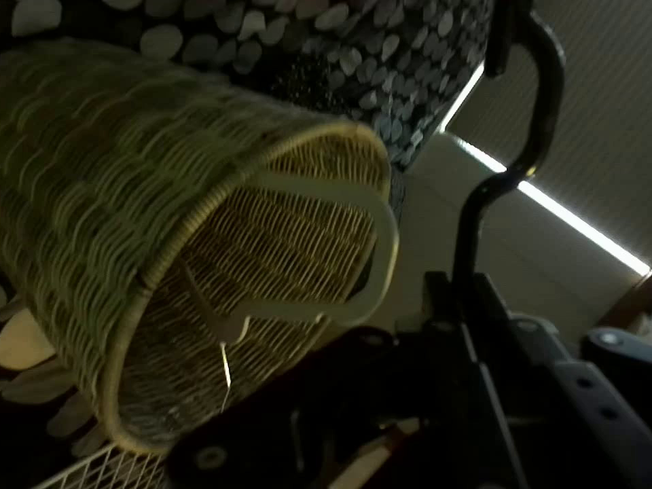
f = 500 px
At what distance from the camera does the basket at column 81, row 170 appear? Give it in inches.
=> 11.1 in
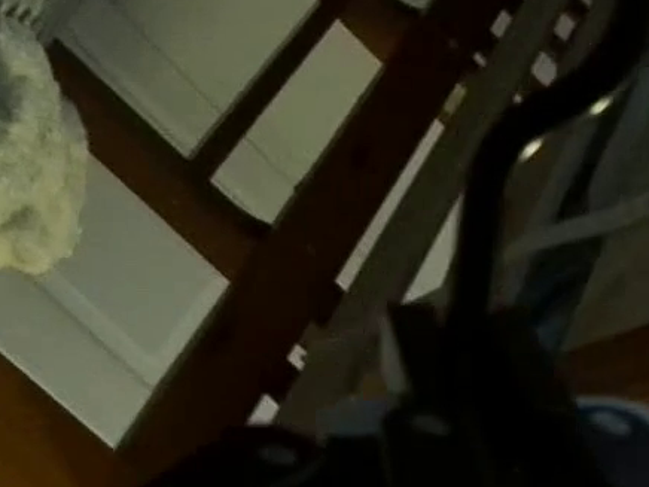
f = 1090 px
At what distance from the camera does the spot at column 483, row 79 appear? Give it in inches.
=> 43.8 in
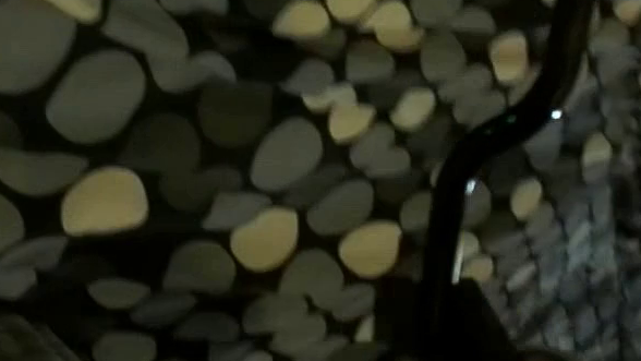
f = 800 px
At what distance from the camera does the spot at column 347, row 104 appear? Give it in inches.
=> 18.1 in
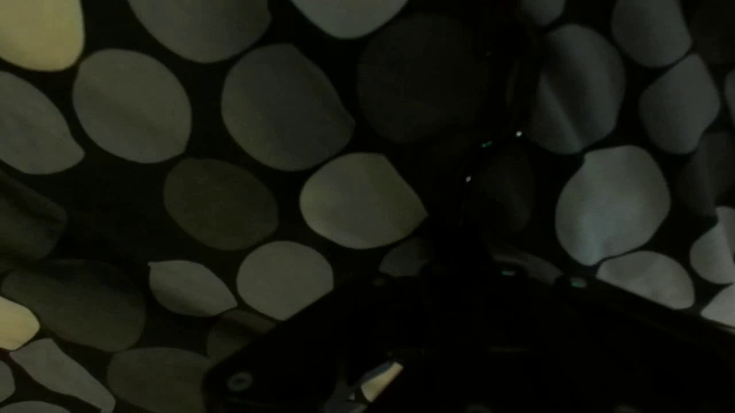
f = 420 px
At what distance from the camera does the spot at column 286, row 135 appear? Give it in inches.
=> 5.9 in
